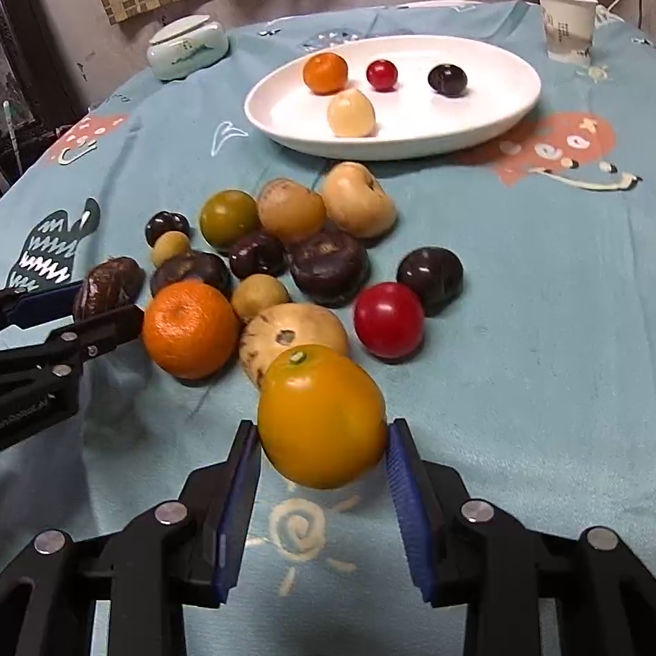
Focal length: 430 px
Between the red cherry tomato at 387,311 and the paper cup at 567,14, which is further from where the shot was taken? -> the paper cup
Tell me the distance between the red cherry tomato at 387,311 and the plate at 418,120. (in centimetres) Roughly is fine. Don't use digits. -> twenty-one centimetres
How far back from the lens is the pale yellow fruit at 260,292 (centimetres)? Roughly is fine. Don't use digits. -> twenty centimetres
